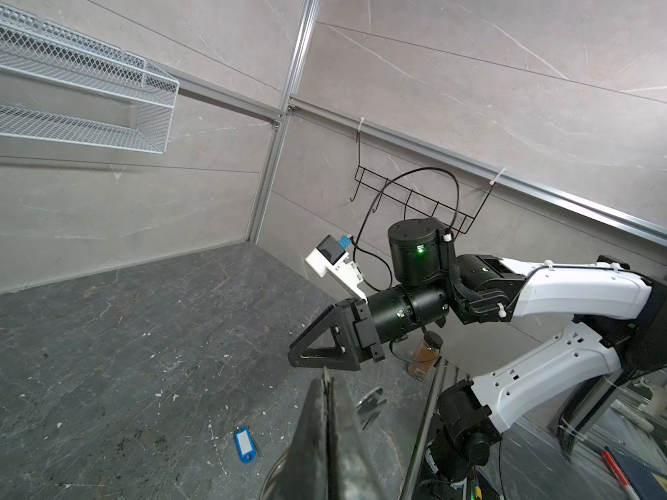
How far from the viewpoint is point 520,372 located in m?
0.443

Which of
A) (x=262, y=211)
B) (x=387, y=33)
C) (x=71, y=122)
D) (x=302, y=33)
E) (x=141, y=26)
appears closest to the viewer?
(x=71, y=122)

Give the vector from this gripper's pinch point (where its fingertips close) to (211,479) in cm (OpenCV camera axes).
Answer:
(-15.8, 23.4, 28.1)

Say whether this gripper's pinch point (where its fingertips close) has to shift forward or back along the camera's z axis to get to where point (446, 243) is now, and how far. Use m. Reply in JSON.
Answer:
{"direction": "forward", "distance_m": 0.233}

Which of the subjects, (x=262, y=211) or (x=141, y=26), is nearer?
(x=141, y=26)

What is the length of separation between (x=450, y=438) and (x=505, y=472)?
18.2 cm

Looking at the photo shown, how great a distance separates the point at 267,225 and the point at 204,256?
0.272 m

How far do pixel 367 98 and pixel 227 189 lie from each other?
0.489 metres

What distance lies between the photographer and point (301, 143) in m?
0.903

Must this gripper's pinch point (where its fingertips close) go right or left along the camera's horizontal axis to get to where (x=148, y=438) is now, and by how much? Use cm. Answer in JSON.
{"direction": "left", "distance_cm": 25.1}

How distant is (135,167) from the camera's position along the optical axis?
0.607 metres

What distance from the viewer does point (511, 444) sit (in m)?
0.619

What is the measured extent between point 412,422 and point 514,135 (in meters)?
0.628

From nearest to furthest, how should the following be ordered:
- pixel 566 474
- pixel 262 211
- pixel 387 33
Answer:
pixel 566 474 < pixel 387 33 < pixel 262 211

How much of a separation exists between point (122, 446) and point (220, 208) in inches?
24.32

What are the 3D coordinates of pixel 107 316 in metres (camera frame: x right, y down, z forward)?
(-0.428, 0.115, 0.527)

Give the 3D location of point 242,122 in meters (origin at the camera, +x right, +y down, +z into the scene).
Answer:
(-0.265, -0.350, 0.796)

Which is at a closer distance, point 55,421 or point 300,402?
point 55,421

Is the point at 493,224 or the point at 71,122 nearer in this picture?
the point at 71,122

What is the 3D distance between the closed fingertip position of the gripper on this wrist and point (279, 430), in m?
0.440

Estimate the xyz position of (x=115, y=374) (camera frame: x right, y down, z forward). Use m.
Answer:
(-0.344, 0.182, 0.444)

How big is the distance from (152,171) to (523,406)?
83.8 centimetres

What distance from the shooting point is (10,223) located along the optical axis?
479 mm

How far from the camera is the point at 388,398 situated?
60.7 centimetres

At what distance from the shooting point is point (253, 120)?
0.824 m

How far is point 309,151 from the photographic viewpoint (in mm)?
896

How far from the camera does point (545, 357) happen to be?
43.3cm
